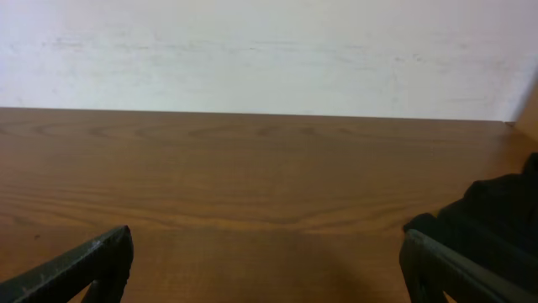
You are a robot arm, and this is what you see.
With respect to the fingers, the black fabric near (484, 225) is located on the right.
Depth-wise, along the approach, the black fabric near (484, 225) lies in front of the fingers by 0.191 m.
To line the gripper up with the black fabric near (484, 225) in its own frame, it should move 0.264 m right and 0.149 m down.
